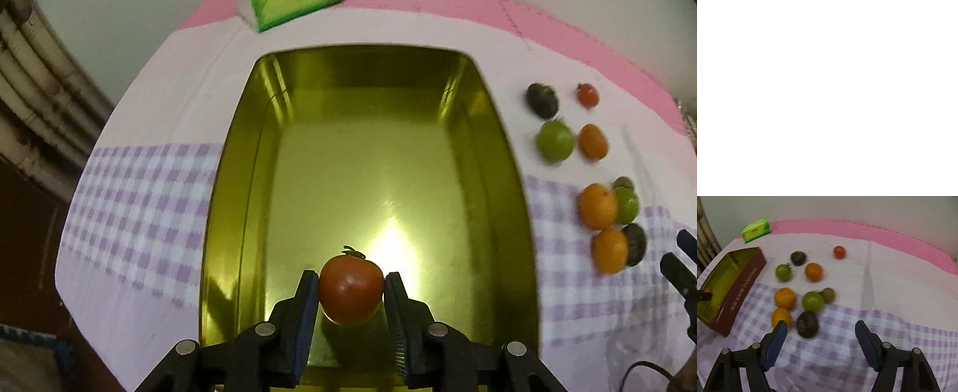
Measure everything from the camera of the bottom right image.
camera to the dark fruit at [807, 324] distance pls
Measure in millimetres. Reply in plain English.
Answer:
It's about 156 mm away.
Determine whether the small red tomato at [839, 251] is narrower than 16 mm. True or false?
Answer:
False
